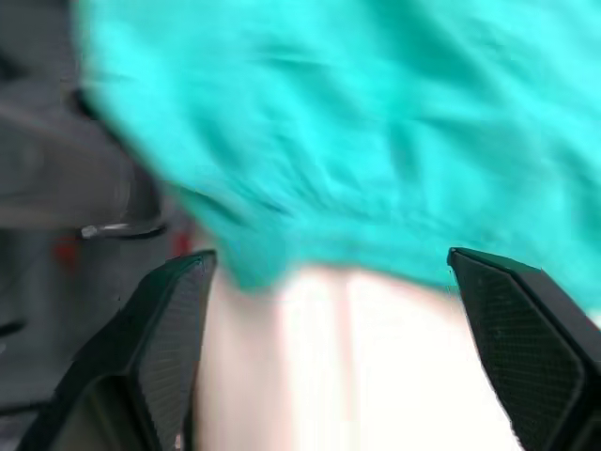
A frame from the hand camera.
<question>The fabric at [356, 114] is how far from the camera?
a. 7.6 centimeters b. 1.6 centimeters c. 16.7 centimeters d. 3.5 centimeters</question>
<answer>c. 16.7 centimeters</answer>
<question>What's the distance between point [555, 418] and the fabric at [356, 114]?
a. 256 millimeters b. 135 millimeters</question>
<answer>b. 135 millimeters</answer>
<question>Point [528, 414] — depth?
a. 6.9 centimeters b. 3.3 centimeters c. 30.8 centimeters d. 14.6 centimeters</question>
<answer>a. 6.9 centimeters</answer>
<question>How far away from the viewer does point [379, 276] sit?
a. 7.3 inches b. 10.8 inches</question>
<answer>a. 7.3 inches</answer>
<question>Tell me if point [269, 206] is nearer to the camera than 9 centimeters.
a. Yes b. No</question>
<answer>b. No</answer>
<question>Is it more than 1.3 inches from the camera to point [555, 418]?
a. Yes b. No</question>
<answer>a. Yes</answer>
